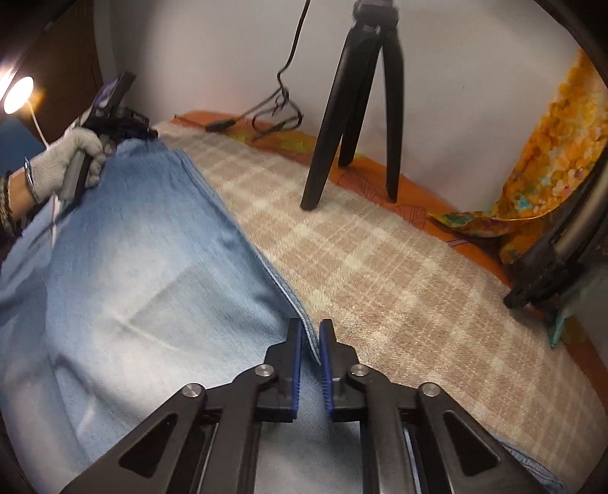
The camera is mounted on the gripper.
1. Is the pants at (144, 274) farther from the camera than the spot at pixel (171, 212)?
No
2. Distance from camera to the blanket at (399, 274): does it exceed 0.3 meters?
No
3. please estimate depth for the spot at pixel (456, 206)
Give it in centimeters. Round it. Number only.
22
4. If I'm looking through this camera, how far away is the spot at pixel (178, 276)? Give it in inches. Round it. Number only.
6
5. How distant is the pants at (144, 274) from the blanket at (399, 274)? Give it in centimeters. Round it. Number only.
20
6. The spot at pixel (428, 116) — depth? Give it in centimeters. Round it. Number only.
17
